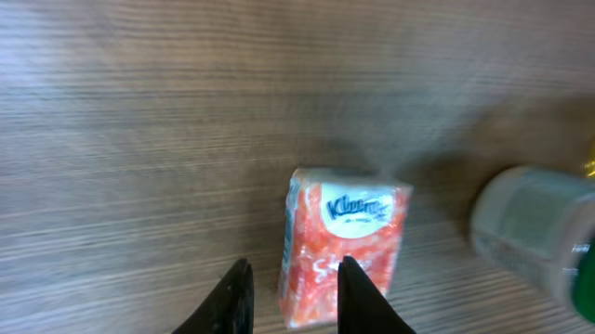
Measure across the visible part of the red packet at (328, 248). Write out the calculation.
Physical size ≈ 5.3 cm
Endpoints: (285, 245), (396, 255)
Size in pixels = √((396 − 285)² + (255 − 245)²) = 111 px
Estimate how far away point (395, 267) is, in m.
0.187
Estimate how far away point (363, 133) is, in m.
0.156
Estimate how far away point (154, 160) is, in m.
0.130
